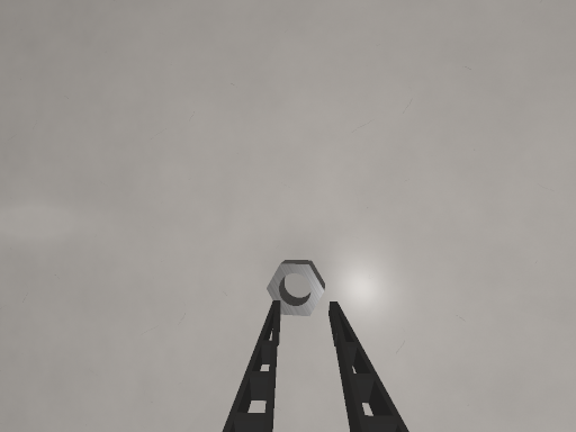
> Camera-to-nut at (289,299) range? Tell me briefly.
Roughly 18.9 centimetres from the viewpoint.
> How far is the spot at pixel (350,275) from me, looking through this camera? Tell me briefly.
Roughly 19.2 centimetres from the viewpoint.
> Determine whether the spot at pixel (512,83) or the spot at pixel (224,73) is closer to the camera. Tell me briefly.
the spot at pixel (512,83)
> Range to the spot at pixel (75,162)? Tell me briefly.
Roughly 24.6 centimetres from the viewpoint.
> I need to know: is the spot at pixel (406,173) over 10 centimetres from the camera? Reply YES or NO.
YES
